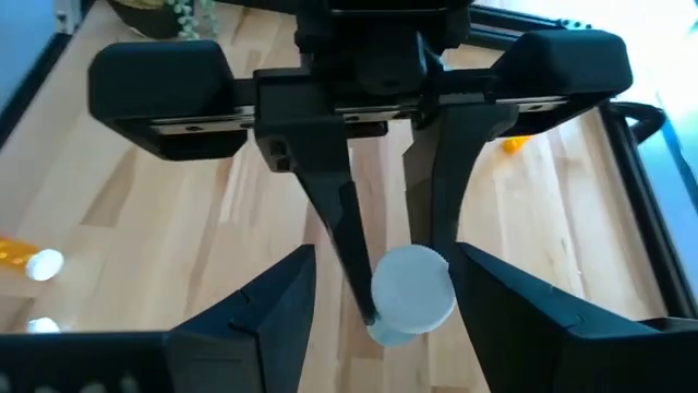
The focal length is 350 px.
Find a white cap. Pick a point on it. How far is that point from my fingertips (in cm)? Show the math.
Where the fingertips would meet: pixel (390, 256), depth ≈ 10.9 cm
White cap: pixel (45, 265), depth ≈ 30.1 cm
Ahead = object depth - fingertip depth = 30.1 - 10.9 = 19.2 cm
Right of the fingertips ≈ -27.9 cm
Down from the fingertips ≈ 4.2 cm
Total distance = sqrt(ahead^2 + right^2 + down^2) = sqrt(19.2^2 + (-27.9)^2 + 4.2^2) = 34.1 cm
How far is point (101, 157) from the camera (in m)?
0.370
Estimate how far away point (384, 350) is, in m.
0.328
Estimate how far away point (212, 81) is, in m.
0.114
